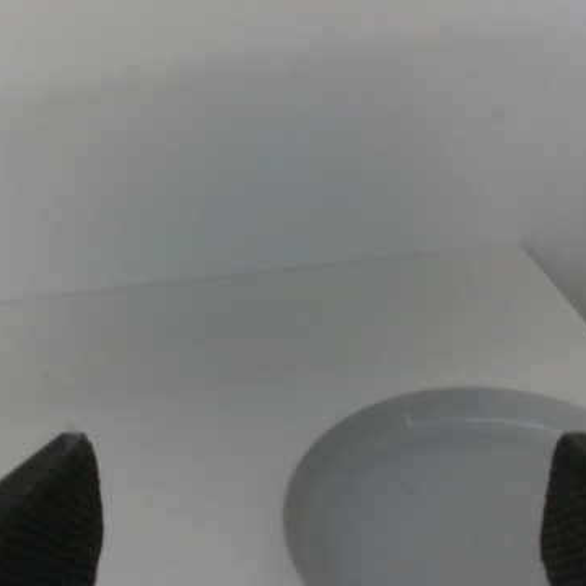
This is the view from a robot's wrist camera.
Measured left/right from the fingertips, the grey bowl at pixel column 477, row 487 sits 3.7 inches right.
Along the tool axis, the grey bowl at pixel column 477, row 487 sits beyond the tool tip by 8.8 inches.
